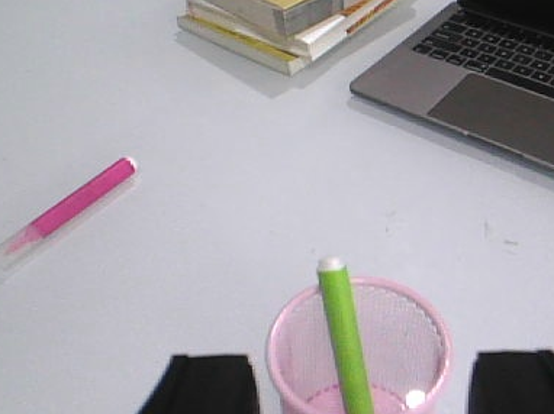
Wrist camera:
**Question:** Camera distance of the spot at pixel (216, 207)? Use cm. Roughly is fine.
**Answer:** 56cm

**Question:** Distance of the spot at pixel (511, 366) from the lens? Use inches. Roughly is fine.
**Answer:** 4in

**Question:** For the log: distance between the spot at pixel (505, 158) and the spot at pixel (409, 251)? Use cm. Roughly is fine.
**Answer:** 14cm

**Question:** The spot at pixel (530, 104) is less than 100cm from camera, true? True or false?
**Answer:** true

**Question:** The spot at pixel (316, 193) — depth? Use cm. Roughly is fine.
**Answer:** 57cm

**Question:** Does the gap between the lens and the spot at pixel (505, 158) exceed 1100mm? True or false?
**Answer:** false

